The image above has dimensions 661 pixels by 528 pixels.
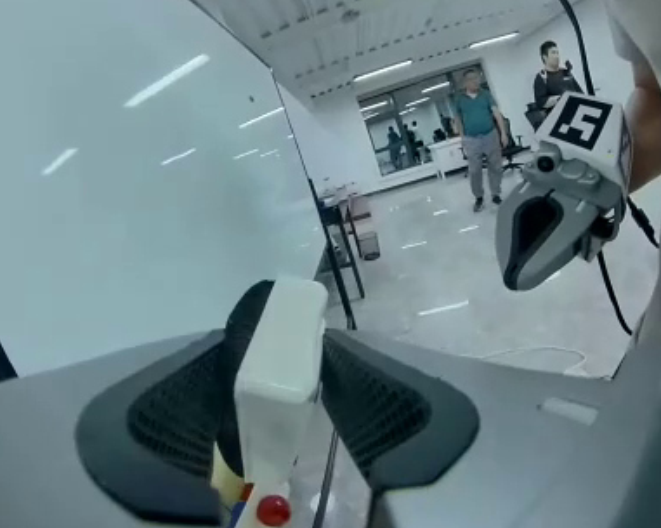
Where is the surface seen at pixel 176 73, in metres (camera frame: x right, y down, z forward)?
(-0.265, -0.333, 0.329)

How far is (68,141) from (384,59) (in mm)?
5129

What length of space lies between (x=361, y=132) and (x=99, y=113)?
4.66 meters

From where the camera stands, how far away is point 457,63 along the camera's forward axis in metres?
3.99

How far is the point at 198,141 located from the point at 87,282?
0.32m

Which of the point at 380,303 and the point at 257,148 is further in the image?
the point at 380,303

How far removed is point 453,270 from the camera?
2.37m

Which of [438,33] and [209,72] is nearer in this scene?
[209,72]

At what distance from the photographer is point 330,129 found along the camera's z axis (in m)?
4.22

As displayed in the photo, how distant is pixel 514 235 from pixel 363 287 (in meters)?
2.34

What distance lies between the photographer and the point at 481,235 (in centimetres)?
279.3

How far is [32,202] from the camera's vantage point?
0.12m

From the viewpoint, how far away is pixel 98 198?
190 mm

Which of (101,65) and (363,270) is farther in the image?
(363,270)

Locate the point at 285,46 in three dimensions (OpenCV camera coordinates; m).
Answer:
(-0.436, -2.582, 2.412)

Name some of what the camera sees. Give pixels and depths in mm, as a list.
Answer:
- white eraser (278, 349): 89 mm

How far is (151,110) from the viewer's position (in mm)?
271

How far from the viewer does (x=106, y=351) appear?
0.19 meters
